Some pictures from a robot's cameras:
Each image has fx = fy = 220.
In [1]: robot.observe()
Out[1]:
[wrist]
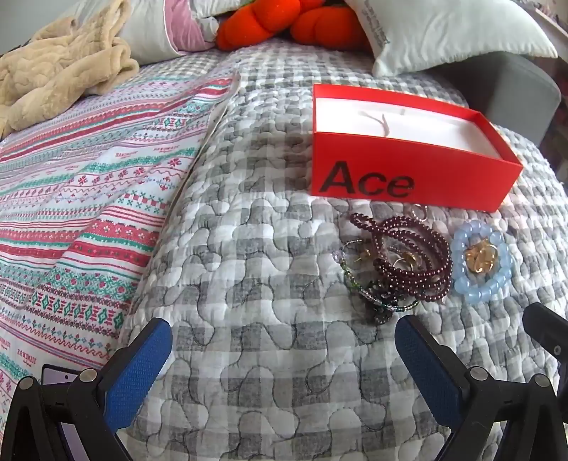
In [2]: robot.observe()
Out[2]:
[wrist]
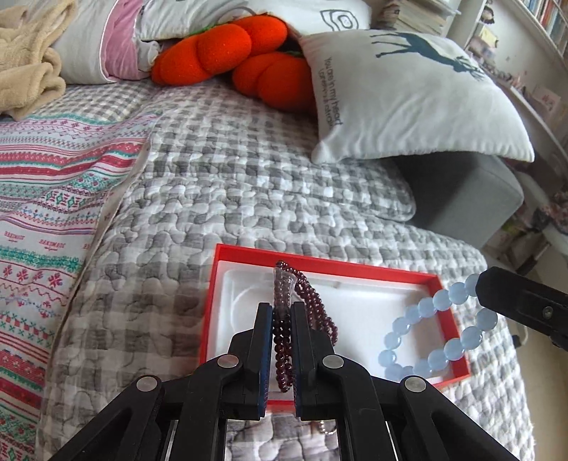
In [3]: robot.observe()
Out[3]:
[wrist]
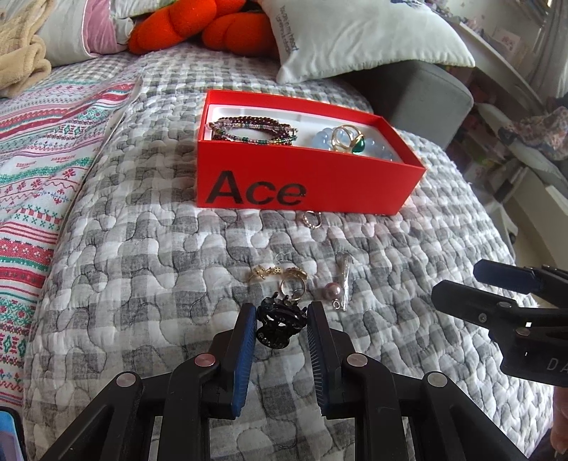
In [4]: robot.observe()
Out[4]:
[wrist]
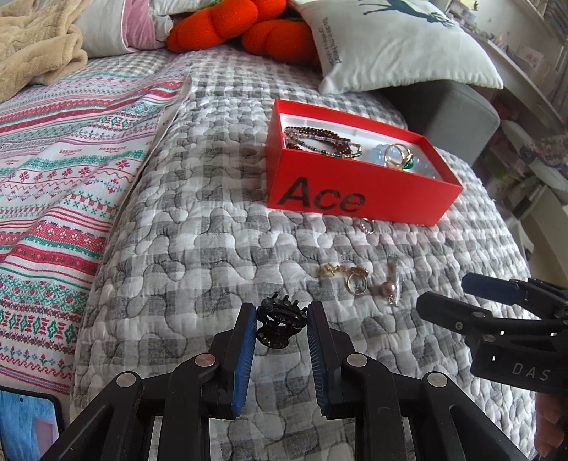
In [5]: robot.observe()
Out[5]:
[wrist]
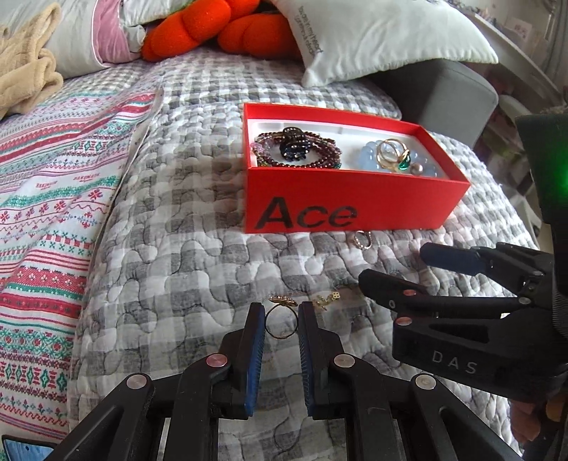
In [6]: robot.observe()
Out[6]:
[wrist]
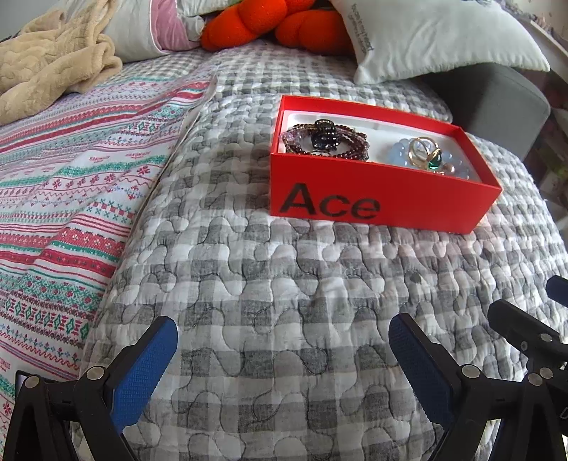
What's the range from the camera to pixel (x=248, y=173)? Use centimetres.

22.3 cm

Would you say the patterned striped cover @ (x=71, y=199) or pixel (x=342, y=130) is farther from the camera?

The patterned striped cover @ (x=71, y=199)

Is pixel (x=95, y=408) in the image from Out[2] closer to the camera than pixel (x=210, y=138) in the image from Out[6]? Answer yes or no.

Yes

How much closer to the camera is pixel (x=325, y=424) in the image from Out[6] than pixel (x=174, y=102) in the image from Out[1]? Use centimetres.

28.7 cm

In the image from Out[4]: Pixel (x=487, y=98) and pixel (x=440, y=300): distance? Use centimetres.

147.8 cm

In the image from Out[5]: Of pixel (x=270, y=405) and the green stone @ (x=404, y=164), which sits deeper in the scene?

The green stone @ (x=404, y=164)

